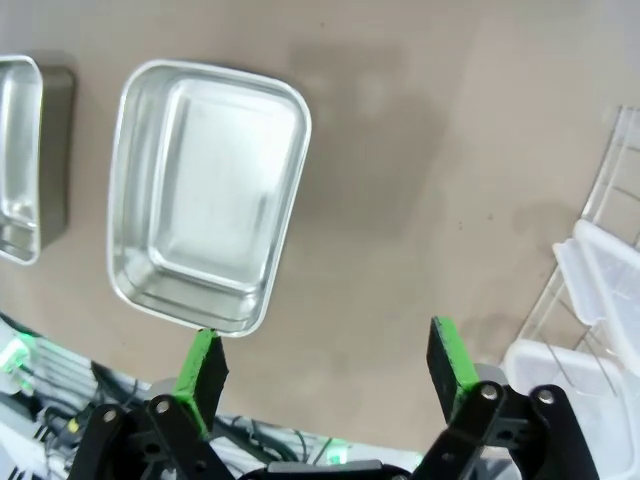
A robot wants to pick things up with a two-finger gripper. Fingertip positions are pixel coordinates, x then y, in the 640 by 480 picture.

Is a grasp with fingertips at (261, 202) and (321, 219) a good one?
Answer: Yes

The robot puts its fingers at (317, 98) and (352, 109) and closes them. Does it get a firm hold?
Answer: No

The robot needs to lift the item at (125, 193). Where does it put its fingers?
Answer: [[107, 190], [155, 203]]

